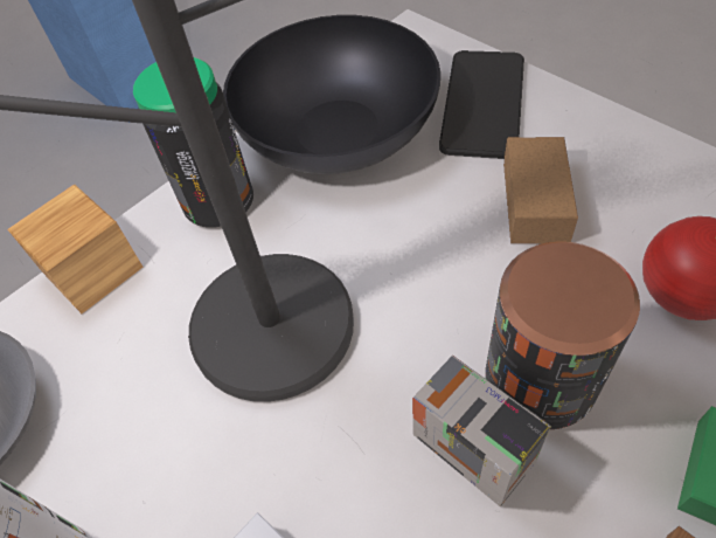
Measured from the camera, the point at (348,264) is 51.4 centimetres away.
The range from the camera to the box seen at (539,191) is 49.9 centimetres.
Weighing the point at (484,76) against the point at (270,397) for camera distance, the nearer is the point at (270,397).
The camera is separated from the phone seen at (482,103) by 59.9 centimetres.
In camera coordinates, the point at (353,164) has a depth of 51.8 centimetres.
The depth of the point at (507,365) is 38.2 centimetres.
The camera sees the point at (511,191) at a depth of 51.2 centimetres.
